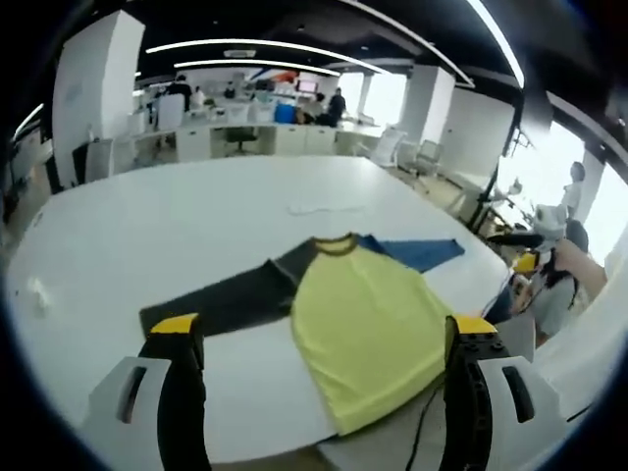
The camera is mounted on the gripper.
Can you measure the blue sleeve near (412, 252) to the white table near (147, 226)? Reply in plain English. Answer: The vector from the blue sleeve near (412, 252) to the white table near (147, 226) has a length of 811 millimetres.
How far does the surface at (309, 54) sit from the thin white strip near (324, 209)? Reply in plain English. Answer: A straight line from the thin white strip near (324, 209) to the surface at (309, 54) would be 6954 millimetres long.
depth of the dark grey sleeve near (221, 299)
Reply in plain English. Answer: Measured from the camera, the dark grey sleeve near (221, 299) is 353 millimetres away.
